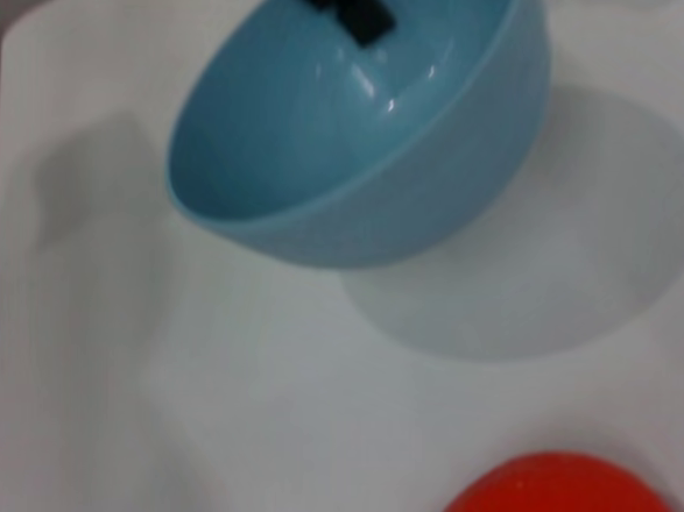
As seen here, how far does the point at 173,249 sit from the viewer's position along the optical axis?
376mm

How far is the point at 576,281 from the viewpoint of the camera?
27.2 centimetres

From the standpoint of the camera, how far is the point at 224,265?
354 mm

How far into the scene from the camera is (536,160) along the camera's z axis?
0.999ft

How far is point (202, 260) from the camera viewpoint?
1.192 feet

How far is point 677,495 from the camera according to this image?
0.720 ft

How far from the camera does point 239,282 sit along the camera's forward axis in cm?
34.4

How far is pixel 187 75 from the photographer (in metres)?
0.455

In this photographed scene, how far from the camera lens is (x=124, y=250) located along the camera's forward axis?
0.392 meters
